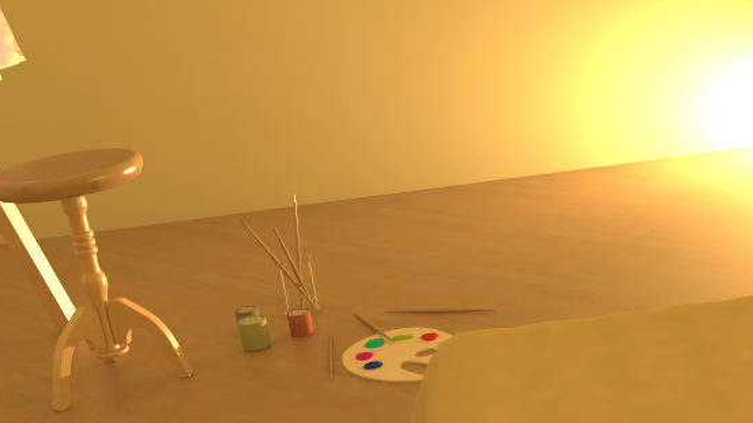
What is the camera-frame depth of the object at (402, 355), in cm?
294.1
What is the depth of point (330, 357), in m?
2.986
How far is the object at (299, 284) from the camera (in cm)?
332.8
